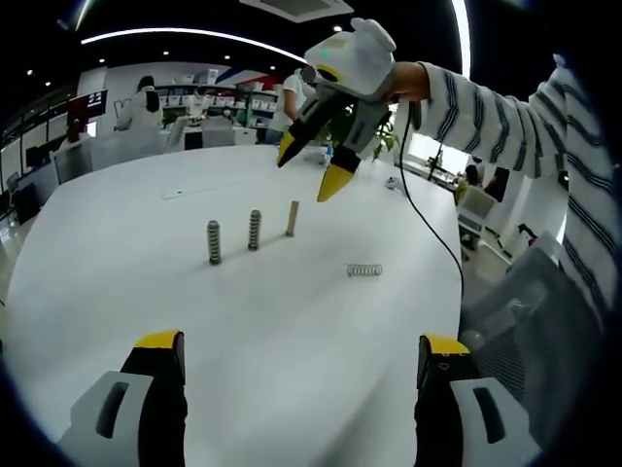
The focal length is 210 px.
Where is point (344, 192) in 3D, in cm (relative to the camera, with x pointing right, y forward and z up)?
(11.8, 61.7, 15.6)

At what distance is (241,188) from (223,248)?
0.260m

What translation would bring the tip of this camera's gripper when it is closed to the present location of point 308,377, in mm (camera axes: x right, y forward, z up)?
(-2, 36, -58)

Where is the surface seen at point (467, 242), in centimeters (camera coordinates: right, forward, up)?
(234.5, 231.7, -0.1)

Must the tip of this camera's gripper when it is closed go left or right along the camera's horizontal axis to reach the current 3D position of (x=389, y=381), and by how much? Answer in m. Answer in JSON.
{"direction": "right", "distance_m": 0.076}

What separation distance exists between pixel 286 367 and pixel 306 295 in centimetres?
9.4

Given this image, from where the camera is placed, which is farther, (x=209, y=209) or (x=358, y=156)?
(x=209, y=209)

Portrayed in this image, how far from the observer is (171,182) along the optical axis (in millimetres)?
464

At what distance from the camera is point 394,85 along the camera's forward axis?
152mm

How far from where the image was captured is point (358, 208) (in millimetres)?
513

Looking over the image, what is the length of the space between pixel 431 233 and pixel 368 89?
469 millimetres

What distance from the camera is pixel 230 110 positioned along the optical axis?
160.63 inches

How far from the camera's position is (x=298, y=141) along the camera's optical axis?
23.0 centimetres

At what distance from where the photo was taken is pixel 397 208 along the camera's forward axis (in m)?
0.597

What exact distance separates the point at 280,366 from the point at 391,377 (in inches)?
4.24

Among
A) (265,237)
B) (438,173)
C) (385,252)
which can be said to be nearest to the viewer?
(265,237)

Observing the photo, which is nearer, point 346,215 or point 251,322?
point 251,322

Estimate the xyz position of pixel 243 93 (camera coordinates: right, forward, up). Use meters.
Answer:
(-1.343, 3.418, 3.176)

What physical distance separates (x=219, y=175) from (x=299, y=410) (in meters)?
0.599

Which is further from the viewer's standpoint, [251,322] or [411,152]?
[411,152]

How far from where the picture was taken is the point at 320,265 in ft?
0.951

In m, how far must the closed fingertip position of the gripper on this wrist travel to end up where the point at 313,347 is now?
0.076

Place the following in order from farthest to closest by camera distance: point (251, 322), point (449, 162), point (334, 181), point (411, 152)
point (411, 152) → point (449, 162) → point (334, 181) → point (251, 322)

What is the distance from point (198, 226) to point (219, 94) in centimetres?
608.7

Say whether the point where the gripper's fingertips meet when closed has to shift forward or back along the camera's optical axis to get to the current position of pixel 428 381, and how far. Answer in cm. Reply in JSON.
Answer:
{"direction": "back", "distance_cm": 5.3}

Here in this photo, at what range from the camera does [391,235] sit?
0.420 m

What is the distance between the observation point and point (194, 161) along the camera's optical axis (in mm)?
680
